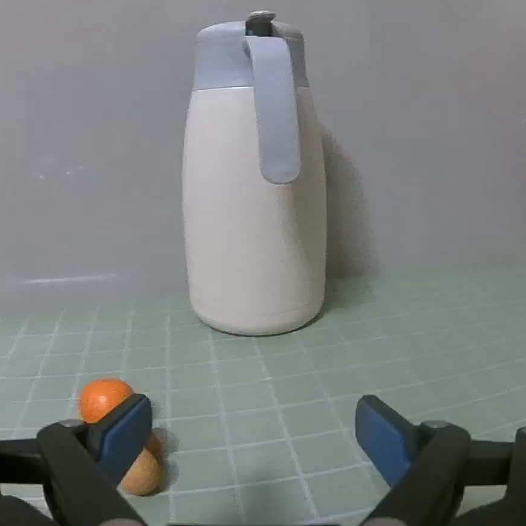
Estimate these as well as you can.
| the white jug - width | 12.0 centimetres |
| farther one between the tan fruit and the white jug | the white jug |
